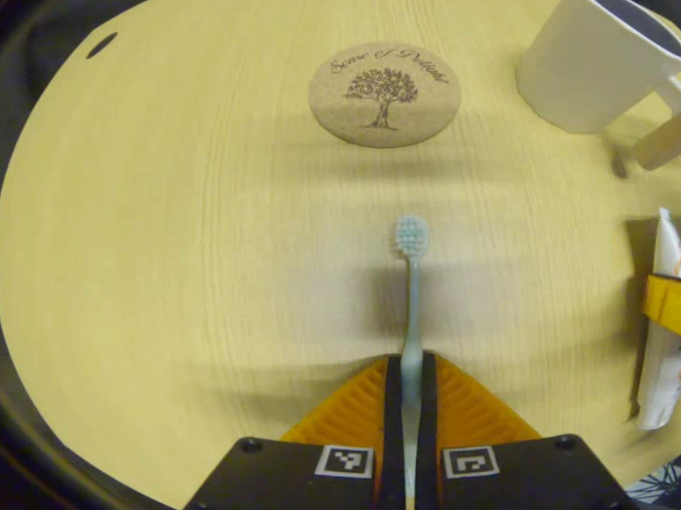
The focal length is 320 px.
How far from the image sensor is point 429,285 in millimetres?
162

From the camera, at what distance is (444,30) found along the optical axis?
0.182 metres

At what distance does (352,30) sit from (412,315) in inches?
9.58

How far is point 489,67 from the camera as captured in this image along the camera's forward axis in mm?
173

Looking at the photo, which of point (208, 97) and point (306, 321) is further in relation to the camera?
point (208, 97)

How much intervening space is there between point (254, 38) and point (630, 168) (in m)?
0.335

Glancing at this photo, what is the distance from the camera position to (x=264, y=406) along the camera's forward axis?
166 mm

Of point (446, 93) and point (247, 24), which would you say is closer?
point (446, 93)

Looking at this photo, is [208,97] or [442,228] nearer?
[442,228]

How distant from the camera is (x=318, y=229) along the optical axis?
17.3 cm

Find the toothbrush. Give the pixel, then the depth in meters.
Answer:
(411, 296), 0.155 meters

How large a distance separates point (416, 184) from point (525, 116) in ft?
0.332

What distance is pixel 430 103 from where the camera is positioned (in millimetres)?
168

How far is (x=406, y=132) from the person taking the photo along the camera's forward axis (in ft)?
0.553

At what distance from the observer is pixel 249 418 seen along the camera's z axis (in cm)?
16.7

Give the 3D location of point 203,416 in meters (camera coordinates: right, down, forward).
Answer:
(-0.100, 0.122, 0.171)

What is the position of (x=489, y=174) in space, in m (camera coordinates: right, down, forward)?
(0.087, -0.055, 0.164)

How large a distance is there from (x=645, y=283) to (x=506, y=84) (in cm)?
19.0
